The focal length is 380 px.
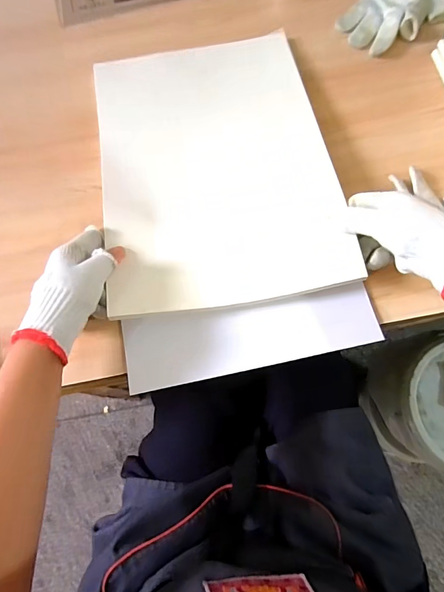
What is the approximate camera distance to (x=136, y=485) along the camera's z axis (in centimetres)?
47.9

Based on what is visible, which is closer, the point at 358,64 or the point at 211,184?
the point at 211,184

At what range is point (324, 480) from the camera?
0.461 meters

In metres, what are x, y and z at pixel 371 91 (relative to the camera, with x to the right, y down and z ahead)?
(0.193, -0.264, 0.495)

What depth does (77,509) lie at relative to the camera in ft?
3.609

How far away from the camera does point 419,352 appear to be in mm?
736

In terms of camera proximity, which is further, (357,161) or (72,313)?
(357,161)

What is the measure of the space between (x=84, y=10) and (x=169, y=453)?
63.9cm

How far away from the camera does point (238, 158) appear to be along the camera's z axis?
46.0 centimetres

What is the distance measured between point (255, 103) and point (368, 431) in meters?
0.447

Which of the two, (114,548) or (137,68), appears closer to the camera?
(114,548)

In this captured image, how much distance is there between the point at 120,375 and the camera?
0.396 meters

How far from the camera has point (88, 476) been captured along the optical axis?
1119mm

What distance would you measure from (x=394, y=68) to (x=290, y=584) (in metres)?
0.589

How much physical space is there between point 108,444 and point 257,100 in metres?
1.032

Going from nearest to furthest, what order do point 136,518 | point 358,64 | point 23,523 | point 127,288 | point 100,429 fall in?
1. point 23,523
2. point 127,288
3. point 136,518
4. point 358,64
5. point 100,429

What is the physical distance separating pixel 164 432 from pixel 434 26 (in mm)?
663

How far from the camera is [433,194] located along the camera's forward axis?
439 millimetres

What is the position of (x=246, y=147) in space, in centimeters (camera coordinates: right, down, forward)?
(3.0, -18.0, 46.4)

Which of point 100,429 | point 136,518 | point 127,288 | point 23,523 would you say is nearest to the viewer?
point 23,523

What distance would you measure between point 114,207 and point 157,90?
192 millimetres

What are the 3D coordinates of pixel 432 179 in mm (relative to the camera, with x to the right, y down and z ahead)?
(254, -141, 463)

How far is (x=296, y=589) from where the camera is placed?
286 millimetres
